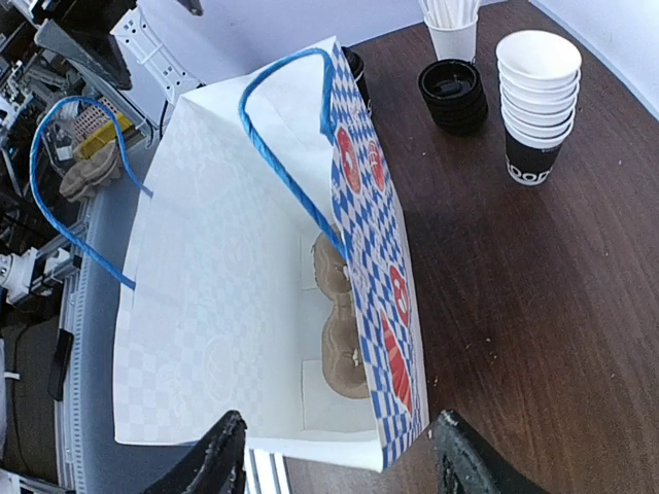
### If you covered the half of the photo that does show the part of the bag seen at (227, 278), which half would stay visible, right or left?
Right.

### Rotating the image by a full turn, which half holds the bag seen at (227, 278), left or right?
Left.

